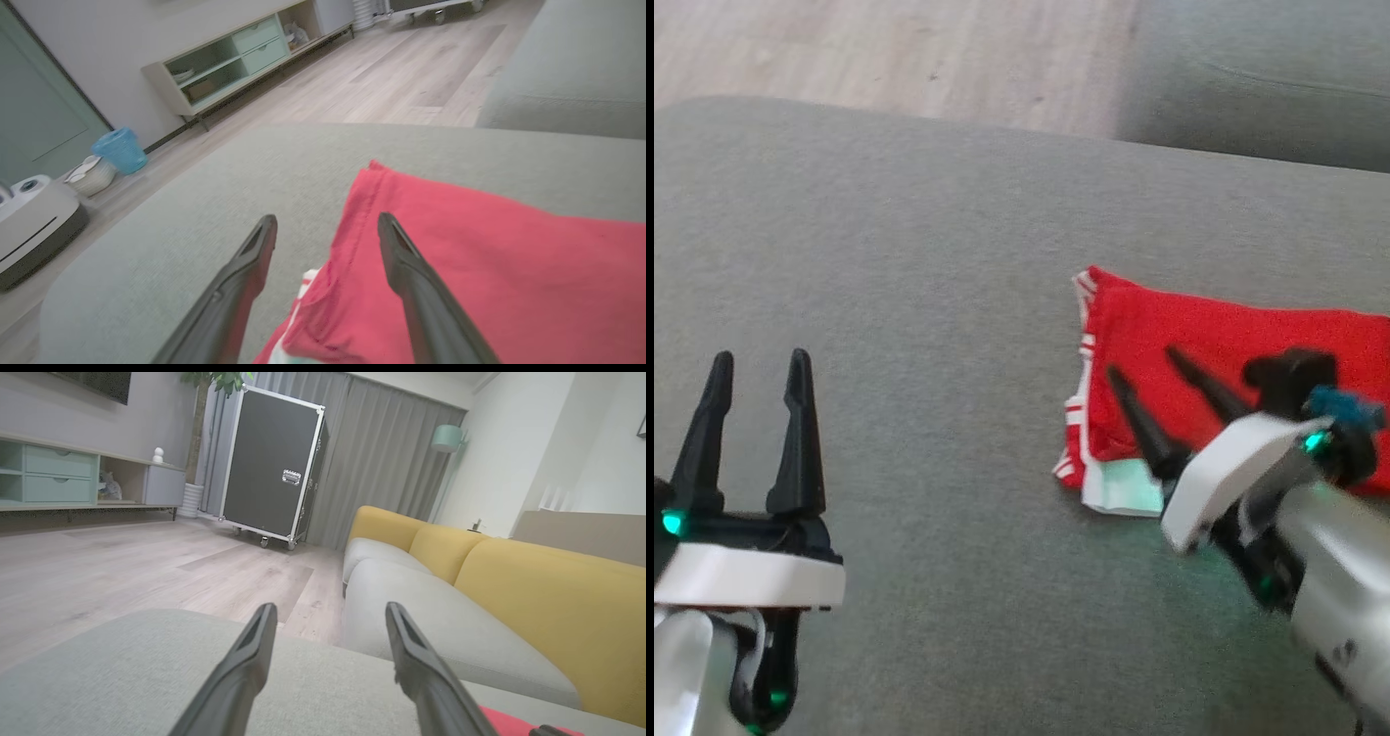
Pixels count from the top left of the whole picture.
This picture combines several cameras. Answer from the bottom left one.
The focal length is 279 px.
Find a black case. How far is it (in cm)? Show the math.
Location: (272, 463)
Edge pixels: (257, 533), (289, 397)
Size in the image = sqrt((289 - 257)^2 + (533 - 397)^2) = 140 px
Real size ≈ 117.8 cm
Depth = focal length * real size / size in the image = 279 * 117.8 / 140 = 234.8 cm
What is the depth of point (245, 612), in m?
1.318
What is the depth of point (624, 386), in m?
1.445
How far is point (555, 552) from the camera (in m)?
1.031
